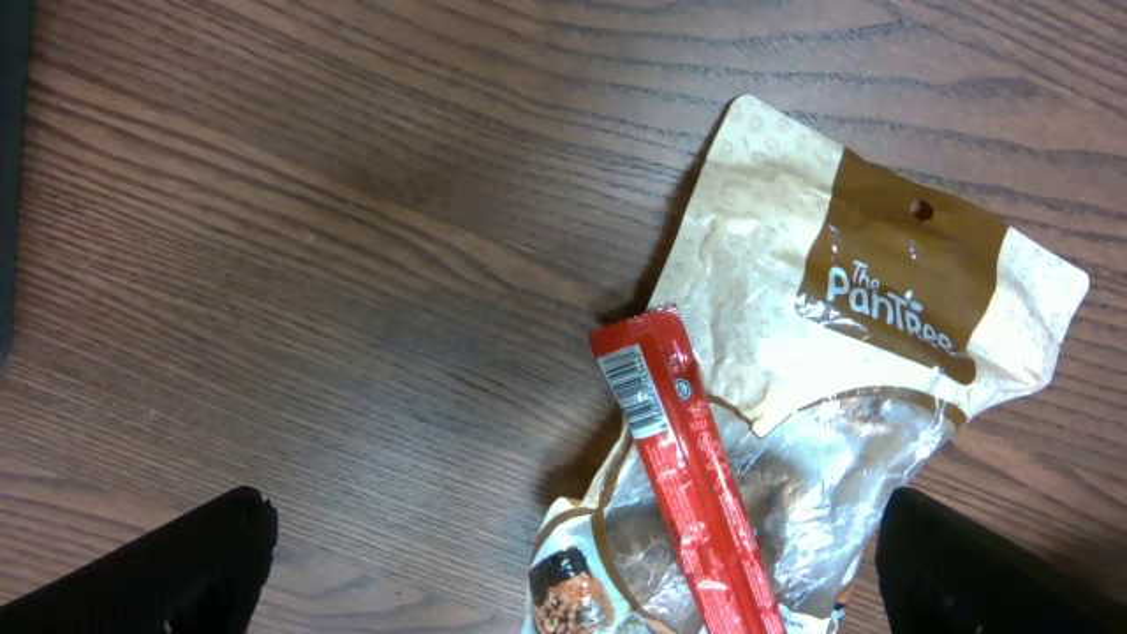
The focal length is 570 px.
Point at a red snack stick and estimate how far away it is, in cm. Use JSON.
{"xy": [643, 351], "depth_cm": 20.1}
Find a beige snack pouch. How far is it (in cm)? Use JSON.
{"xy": [877, 307], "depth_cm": 19.3}
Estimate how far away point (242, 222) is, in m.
0.210
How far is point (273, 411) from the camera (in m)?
0.231
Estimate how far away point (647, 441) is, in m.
0.203
